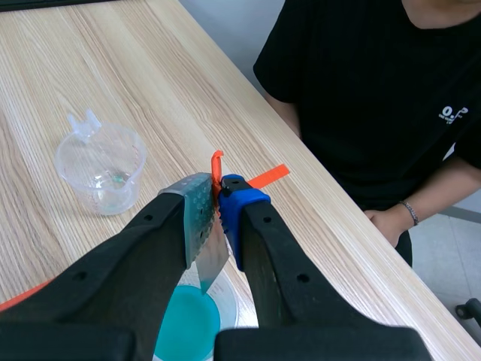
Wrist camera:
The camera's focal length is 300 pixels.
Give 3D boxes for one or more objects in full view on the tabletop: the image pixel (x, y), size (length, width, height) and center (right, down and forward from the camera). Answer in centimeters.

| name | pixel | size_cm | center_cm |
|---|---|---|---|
| clear plastic cup | [103, 164] | [10.5, 9.1, 8.4] | [-16.5, -1.3, 36.9] |

